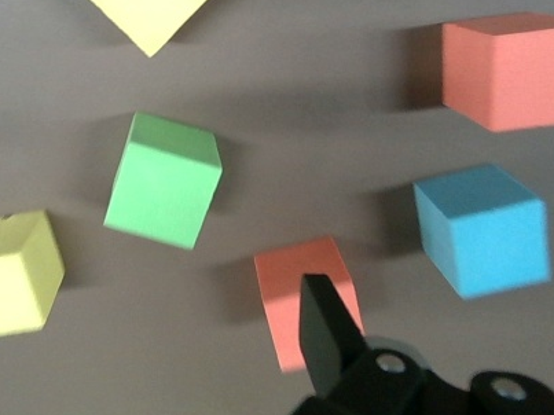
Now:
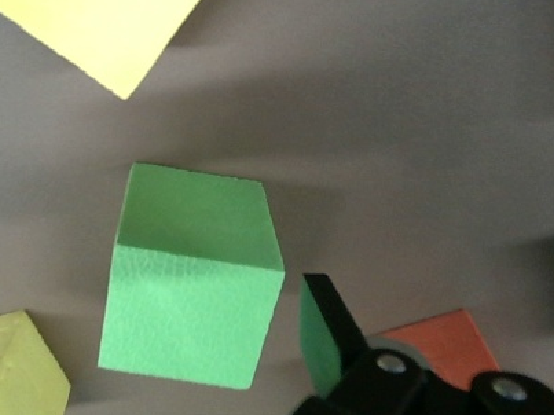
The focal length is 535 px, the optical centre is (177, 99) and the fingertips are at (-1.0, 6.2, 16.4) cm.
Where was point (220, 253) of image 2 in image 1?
[187, 154]
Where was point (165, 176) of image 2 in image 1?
[155, 120]
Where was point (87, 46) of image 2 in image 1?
[136, 25]
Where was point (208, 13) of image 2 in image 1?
[195, 24]
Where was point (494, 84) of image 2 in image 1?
[352, 88]
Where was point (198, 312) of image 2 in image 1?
[170, 191]
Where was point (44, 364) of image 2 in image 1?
[52, 250]
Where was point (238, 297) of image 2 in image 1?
[194, 183]
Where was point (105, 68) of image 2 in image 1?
[142, 38]
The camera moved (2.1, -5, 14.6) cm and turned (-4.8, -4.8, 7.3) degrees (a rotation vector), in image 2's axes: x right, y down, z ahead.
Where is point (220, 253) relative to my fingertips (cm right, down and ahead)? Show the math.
Same point in image 1: (187, 154)
Lens distortion: small
Corrected for the turn = (187, 154) rotated by (4.8, 4.8, -7.3) degrees = (236, 105)
Disparity in y = 105 - 253 = -148 px
Pixels from centre = 105 - 99 = 6 px
Depth = (focal length · move down - pixels from centre · move ahead) / disparity = (535 · (-5) - 6 · 14.6) / (-148) = (-2675 - 87.6) / (-148) = -2762.6 / (-148) = 18.7 cm
Right of the camera = (x - centre x) · depth / focal length = (220 - 177) · 18.7 / 535 = 1.5 cm
Down from the camera = (y - centre y) · depth / focal length = (253 - 99) · 18.7 / 535 = 5.4 cm
From the fingertips = (right, down, depth) - fingertips = (1.5, 5.4, 18.7) - (-1.0, 6.2, 16.4) = (2.5, -0.8, 2.3) cm
Between the fingers? no
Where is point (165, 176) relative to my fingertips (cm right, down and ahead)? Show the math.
Same point in image 1: (155, 120)
Lens distortion: small
Corrected for the turn = (155, 120) rotated by (4.8, 4.8, -7.3) degrees = (200, 75)
Disparity in y = 75 - 176 = -101 px
Pixels from centre = 75 - 99 = -24 px
Depth = (focal length · move down - pixels from centre · move ahead) / disparity = (535 · (-5) - (-24) · 14.6) / (-101) = (-2675 - (-350.4)) / (-101) = -2324.6 / (-101) = 23.0 cm
Right of the camera = (x - centre x) · depth / focal length = (165 - 177) · 23.0 / 535 = -0.5 cm
Down from the camera = (y - centre y) · depth / focal length = (176 - 99) · 23.0 / 535 = 3.3 cm
From the fingertips = (right, down, depth) - fingertips = (-0.5, 3.3, 23.0) - (-1.0, 6.2, 16.4) = (0.5, -2.9, 6.6) cm
Between the fingers? no
